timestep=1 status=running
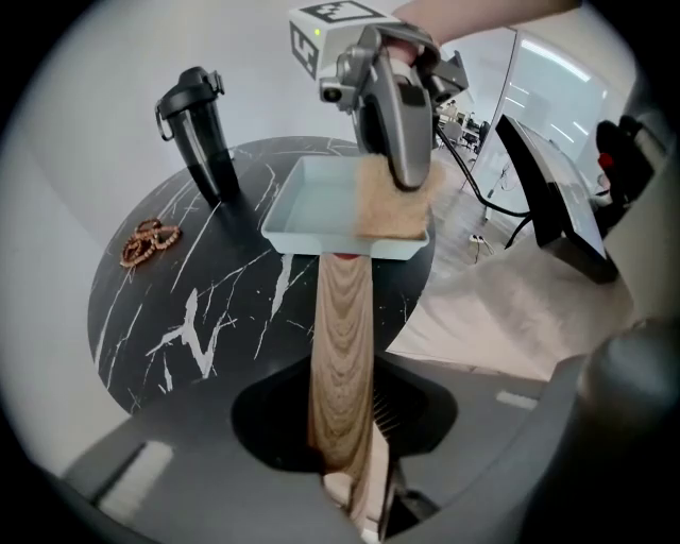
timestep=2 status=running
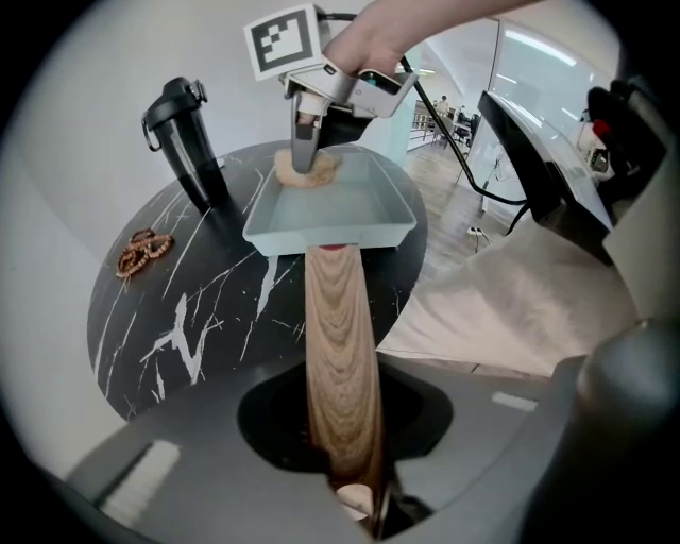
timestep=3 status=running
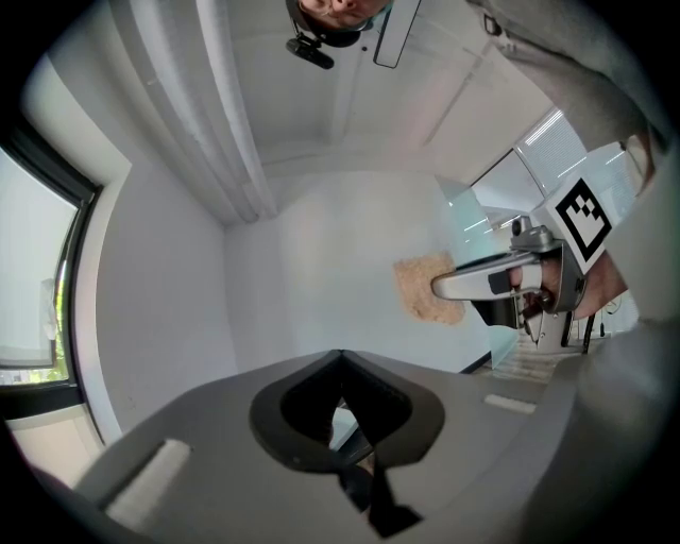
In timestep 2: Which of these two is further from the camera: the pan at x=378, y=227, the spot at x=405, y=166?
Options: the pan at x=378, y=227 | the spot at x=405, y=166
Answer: the spot at x=405, y=166
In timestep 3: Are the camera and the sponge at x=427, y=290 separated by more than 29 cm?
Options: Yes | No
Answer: No
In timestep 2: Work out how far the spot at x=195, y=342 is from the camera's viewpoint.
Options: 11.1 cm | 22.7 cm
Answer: 11.1 cm
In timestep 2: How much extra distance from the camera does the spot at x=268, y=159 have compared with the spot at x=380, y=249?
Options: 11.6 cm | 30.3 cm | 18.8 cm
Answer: 18.8 cm
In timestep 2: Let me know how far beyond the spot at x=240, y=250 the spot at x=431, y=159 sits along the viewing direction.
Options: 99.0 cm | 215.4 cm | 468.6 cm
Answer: 215.4 cm
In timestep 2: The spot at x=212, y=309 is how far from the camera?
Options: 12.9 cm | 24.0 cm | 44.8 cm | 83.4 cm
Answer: 12.9 cm
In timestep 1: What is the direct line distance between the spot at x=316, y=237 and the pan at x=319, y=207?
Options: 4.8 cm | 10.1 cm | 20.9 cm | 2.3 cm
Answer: 10.1 cm
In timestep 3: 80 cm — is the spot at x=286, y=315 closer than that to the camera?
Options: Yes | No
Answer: No
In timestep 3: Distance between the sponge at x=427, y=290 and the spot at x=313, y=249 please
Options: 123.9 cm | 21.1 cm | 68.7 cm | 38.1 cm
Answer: 123.9 cm
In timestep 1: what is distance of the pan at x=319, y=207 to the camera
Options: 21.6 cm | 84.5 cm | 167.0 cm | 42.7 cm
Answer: 21.6 cm
